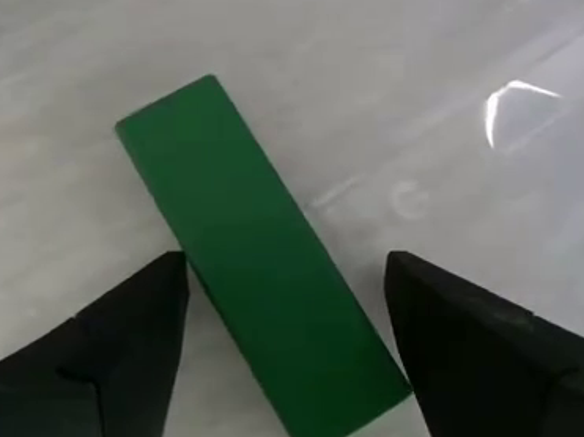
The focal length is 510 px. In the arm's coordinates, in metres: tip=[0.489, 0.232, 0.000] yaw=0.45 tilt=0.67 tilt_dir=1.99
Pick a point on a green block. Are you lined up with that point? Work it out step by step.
Green block: at (254, 288)
Where the gripper would land, going straight down: (297, 278)
Error right in the picture ≈ -0.010 m
Error up in the picture ≈ -0.004 m
Picture right, in the arm's axes = (cos(yaw), sin(yaw)) = (cos(0.45), sin(0.45)) = (0.900, 0.435)
Picture up, in the arm's axes = (-sin(yaw), cos(yaw)) = (-0.435, 0.900)
Move = error right × picture right + error up × picture up = -0.010 × (0.900, 0.435) + (-0.004) × (-0.435, 0.900) = (-0.007, -0.008) m
Target = tip + move = (0.489, 0.232) + (-0.007, -0.008) = (0.482, 0.224) m
Length of the move = √((-0.007)² + (-0.008)²) = 0.011 m
Lined up (within 0.02 m)? 0.011 < 0.02, so yes
